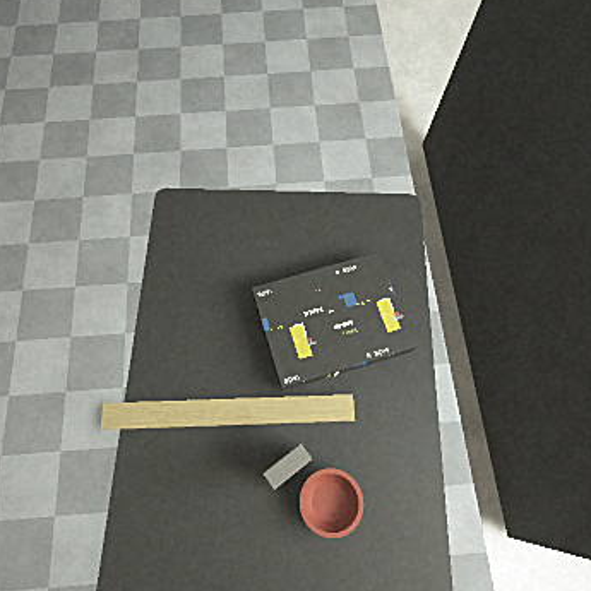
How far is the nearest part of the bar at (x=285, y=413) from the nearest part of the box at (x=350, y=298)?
0.2 inches

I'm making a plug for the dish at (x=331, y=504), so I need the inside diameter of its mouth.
1.8 inches

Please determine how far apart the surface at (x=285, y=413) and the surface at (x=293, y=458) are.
2.5 inches

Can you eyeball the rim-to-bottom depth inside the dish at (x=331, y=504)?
0.6 inches

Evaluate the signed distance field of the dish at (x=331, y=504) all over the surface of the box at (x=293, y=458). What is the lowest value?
0.4 inches

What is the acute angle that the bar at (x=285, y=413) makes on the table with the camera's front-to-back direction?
84 degrees

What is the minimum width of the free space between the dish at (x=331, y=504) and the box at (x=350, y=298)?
3.0 inches

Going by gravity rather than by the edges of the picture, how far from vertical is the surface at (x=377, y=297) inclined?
90 degrees

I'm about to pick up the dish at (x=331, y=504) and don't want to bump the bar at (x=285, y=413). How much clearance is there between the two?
1.7 inches

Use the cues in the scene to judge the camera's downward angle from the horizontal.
69 degrees

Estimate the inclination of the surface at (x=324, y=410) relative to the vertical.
90 degrees

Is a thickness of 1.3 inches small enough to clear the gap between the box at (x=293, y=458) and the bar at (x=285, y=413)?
no

